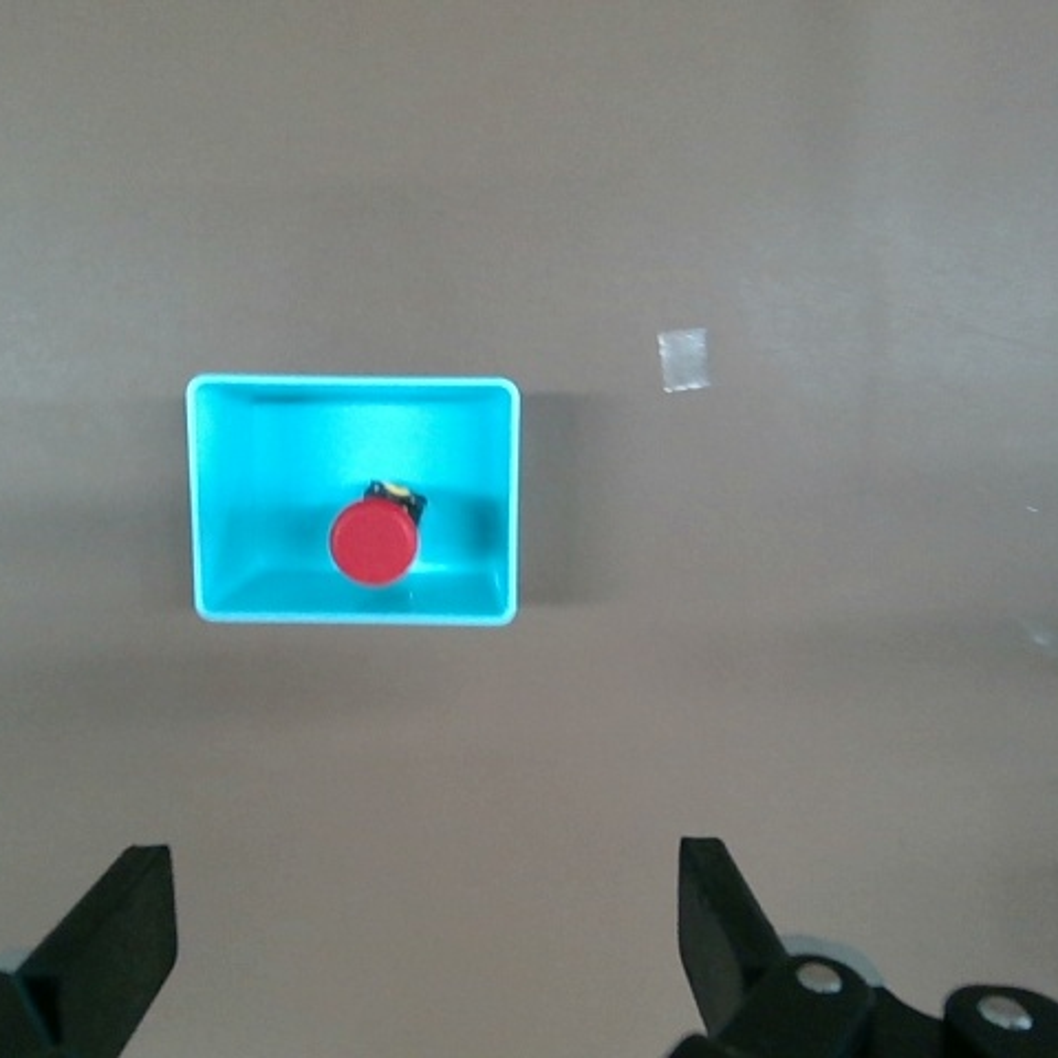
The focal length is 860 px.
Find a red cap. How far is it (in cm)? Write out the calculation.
Location: (373, 534)
Edges: (331, 542), (417, 542)
Size in pixels = 417 - 331 = 86 px
Physical size: about 3.8 cm
Distance = focal length * physical size / size in pixels = 860 * 3.8 / 86 = 38.0 cm
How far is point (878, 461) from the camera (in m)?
0.45
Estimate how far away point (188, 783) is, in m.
0.48
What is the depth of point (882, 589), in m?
0.46
